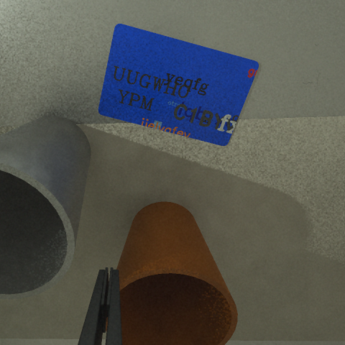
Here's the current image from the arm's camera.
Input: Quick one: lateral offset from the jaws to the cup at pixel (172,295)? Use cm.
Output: 3.4 centimeters to the right
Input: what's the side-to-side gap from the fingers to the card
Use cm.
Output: 3.3 centimeters to the right
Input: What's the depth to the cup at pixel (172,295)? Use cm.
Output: ~21.1 centimeters
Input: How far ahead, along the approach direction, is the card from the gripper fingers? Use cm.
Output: ~10.3 centimeters
